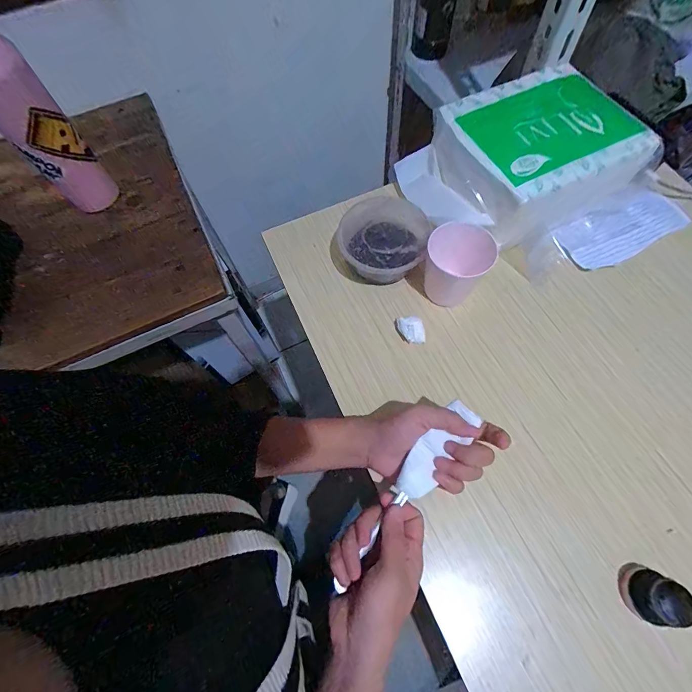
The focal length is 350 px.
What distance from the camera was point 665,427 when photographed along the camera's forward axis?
0.383 meters

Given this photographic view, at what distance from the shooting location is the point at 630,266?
499mm

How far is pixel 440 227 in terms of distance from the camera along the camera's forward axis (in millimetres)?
397

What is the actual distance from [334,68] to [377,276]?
2.092 feet

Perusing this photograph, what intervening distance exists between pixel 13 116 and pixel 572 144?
2.314 ft

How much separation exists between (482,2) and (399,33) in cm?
16.7

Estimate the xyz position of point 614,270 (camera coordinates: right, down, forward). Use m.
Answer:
(0.372, -0.105, 0.488)

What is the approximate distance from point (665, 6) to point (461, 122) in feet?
2.351

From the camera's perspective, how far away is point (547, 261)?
18.24 inches

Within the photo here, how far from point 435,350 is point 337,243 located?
7.18 inches

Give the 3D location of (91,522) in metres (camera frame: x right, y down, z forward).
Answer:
(-0.128, 0.088, 0.177)

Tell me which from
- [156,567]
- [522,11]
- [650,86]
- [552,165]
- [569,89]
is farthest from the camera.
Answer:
[522,11]

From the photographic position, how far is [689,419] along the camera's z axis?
1.269ft

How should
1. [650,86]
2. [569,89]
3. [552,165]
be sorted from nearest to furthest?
[552,165]
[569,89]
[650,86]

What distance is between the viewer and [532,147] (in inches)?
16.22

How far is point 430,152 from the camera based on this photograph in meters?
0.483

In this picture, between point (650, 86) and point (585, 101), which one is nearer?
point (585, 101)

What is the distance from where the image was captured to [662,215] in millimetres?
473

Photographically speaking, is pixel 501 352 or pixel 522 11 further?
pixel 522 11

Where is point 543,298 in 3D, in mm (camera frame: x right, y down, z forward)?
(252, -61, 452)

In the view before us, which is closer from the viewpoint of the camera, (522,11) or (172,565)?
(172,565)

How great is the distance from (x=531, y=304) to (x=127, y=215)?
1.936 feet

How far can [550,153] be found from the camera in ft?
1.333
